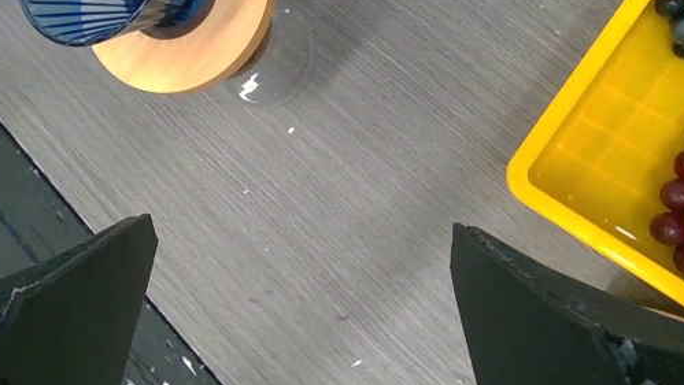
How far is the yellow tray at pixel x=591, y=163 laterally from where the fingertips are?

right 19.5 cm

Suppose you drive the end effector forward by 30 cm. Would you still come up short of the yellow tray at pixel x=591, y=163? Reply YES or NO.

NO

